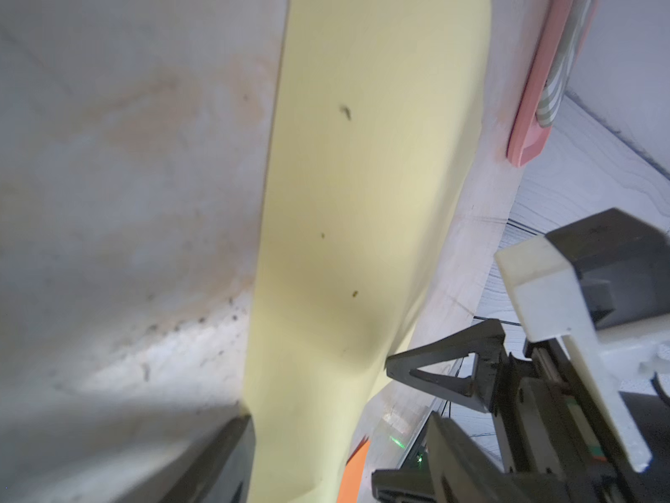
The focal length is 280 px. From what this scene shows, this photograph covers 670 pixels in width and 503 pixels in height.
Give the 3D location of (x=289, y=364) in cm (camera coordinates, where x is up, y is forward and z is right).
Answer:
(-3.8, 10.0, -1.7)

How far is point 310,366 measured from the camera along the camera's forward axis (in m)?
0.111

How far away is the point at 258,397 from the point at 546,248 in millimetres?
119

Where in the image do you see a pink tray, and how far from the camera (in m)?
(530,107), 0.269 m

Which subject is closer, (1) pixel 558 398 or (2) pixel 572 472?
(2) pixel 572 472

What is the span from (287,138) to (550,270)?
99 millimetres

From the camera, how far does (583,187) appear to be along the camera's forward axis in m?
0.480

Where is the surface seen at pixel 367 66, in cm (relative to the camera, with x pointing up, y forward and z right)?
(4.3, 7.2, 0.8)

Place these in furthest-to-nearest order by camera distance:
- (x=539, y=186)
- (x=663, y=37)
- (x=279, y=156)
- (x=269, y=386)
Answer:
(x=539, y=186), (x=663, y=37), (x=269, y=386), (x=279, y=156)

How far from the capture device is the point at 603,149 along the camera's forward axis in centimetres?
45.2

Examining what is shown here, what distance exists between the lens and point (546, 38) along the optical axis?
9.90 inches

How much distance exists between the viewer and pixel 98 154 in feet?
0.140

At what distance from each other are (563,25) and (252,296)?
12.89 inches

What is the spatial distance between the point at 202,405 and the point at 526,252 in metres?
0.124

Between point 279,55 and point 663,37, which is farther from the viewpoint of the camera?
point 663,37

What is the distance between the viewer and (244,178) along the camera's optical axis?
63 mm

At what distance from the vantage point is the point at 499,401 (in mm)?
173

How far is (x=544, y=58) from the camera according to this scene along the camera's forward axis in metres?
0.255
